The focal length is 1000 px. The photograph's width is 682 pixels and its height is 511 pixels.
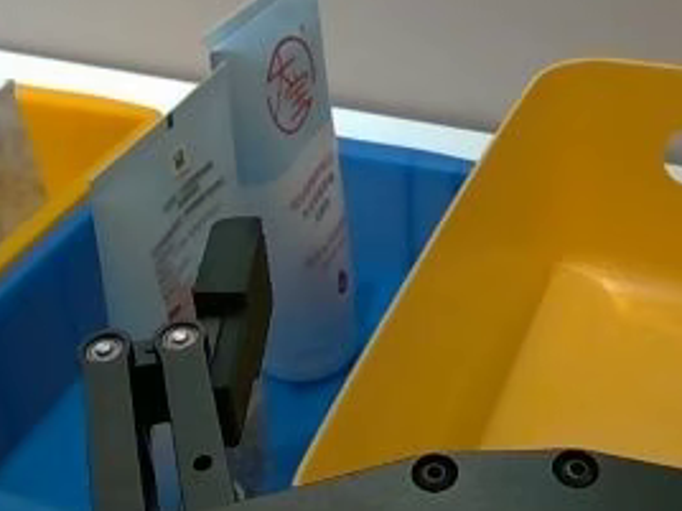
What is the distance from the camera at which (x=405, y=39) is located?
2.020 ft

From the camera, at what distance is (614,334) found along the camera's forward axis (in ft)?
1.522

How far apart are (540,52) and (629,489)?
497 millimetres

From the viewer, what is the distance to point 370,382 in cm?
30.3

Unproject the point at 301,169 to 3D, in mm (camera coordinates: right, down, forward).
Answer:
(-14, -33, 384)

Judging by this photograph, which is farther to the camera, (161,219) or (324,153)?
(324,153)

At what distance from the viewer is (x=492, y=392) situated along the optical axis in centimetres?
43.4

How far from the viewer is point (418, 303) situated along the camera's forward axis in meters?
0.333

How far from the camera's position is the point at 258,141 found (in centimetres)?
36.2

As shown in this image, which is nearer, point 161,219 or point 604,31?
point 161,219

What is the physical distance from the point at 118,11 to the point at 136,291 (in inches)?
17.64

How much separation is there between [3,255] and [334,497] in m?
0.314

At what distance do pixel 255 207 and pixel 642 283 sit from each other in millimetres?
209

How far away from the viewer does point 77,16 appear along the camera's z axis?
71.0 cm

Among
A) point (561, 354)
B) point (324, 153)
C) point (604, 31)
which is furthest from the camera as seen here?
point (604, 31)

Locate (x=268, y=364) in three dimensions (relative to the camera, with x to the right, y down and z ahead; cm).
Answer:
(-3.0, 4.6, 44.4)

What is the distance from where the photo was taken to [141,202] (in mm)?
285

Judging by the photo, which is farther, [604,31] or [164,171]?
[604,31]

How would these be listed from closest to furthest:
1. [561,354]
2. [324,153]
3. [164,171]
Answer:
[164,171], [324,153], [561,354]

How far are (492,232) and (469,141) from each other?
0.725 ft

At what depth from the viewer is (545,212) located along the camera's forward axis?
472mm

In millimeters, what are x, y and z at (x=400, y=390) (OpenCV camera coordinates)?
(20, 43, 330)
